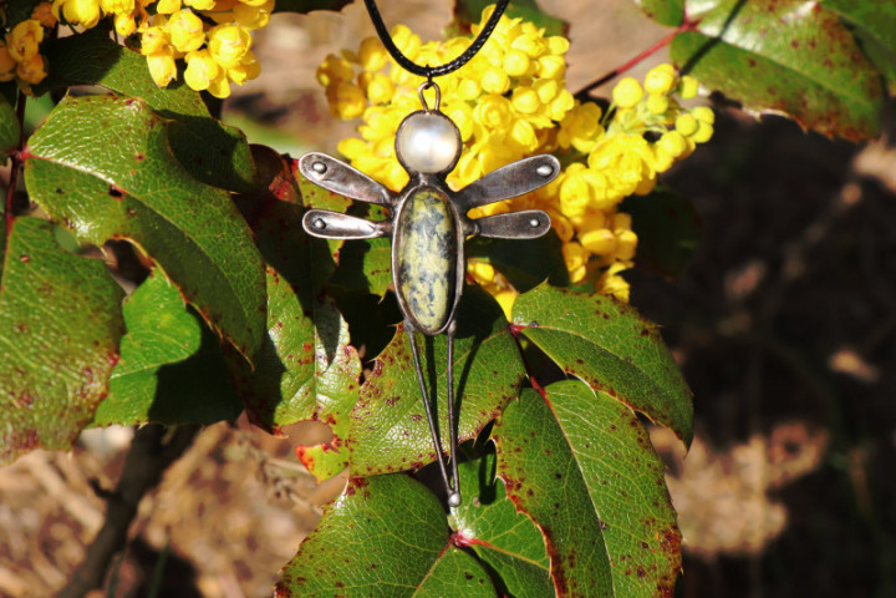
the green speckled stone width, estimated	1.3 centimetres
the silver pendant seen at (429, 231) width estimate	5.2 centimetres
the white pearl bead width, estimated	1.4 centimetres
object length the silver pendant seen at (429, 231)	8.9 centimetres
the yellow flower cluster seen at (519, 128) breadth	6.0 centimetres
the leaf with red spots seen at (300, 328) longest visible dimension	6.7 centimetres
